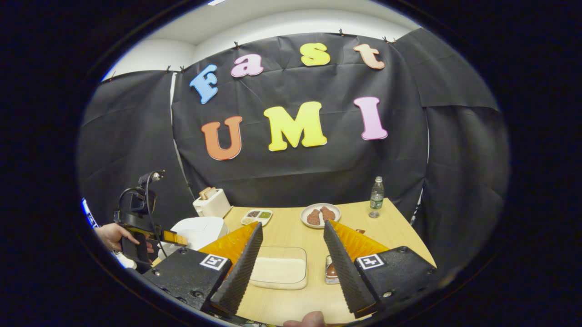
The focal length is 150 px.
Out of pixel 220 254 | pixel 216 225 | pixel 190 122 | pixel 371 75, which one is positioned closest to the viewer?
pixel 220 254

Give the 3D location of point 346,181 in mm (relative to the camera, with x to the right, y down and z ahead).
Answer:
(345, 107, 885)

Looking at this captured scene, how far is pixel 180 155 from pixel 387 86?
163.4 cm

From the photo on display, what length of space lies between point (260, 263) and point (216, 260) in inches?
19.33

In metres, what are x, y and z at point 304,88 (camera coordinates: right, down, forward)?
(0.077, -0.566, 0.802)

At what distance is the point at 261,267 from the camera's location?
0.389 meters

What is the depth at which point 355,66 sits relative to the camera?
2.327 ft

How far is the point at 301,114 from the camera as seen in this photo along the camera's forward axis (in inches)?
33.24

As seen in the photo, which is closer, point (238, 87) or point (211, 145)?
point (238, 87)

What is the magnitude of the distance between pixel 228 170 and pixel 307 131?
0.614 metres

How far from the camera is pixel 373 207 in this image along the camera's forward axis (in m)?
0.576

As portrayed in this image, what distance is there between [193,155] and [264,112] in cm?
64.7

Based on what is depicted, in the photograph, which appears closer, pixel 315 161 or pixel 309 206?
pixel 309 206

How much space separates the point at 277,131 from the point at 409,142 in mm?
926

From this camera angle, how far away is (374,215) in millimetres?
588

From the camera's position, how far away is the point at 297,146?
889 millimetres

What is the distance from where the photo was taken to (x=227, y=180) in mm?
972

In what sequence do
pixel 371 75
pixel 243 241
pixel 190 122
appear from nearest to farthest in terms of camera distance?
pixel 243 241 → pixel 371 75 → pixel 190 122

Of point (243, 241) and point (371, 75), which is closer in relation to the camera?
point (243, 241)

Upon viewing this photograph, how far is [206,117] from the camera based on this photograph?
34.06 inches

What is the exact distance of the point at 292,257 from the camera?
0.435 meters

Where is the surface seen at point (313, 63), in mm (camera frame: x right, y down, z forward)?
(144, -797, 750)

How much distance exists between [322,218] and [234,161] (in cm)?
69.2
